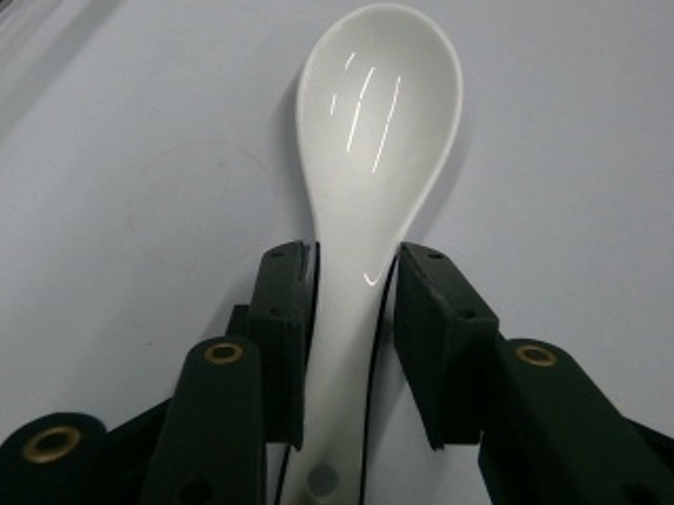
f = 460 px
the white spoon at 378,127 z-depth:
115 millimetres
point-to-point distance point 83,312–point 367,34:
103 millimetres
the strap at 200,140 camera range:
Can't see any strap
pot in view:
False
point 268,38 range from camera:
147 millimetres
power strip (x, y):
Not in this picture
